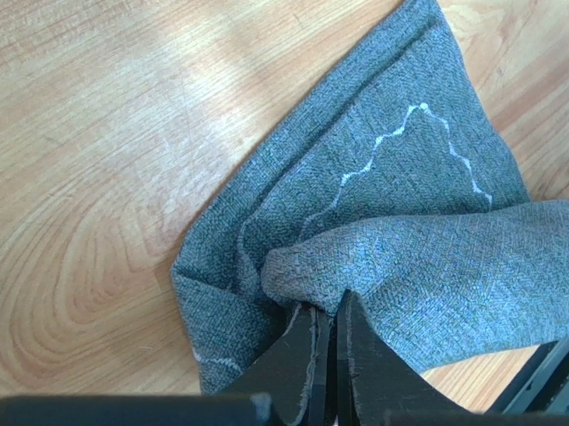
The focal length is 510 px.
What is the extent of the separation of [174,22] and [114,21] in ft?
0.053

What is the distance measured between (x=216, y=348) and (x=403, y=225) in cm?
7.4

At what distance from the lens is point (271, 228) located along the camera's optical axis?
168mm

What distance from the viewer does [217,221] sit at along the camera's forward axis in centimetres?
15.9

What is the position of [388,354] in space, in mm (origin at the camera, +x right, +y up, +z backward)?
(20, -27, -93)

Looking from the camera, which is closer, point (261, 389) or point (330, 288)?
point (261, 389)

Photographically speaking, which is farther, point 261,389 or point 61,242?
point 61,242

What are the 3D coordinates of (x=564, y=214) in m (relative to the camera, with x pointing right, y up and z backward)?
(0.124, 0.000, -0.212)

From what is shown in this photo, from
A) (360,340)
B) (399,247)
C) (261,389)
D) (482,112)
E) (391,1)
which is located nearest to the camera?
(261,389)

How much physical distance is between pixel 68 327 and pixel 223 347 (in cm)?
4.3

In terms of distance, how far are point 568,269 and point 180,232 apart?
0.149 m

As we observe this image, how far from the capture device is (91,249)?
0.144m

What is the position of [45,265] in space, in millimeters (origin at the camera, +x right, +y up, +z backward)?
(-62, -14, -139)

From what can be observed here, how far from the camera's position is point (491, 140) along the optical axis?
0.214m

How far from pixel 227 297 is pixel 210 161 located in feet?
0.137

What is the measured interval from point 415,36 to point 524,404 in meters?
0.207

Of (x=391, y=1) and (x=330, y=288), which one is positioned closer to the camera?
(x=330, y=288)

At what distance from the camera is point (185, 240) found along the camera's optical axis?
0.155 meters

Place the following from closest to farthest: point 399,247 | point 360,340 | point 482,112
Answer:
point 360,340
point 399,247
point 482,112

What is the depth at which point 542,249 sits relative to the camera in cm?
18.9

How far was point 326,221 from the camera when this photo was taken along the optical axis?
17.8 centimetres

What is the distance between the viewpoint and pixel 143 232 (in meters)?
0.150

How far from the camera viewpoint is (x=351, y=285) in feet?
0.478
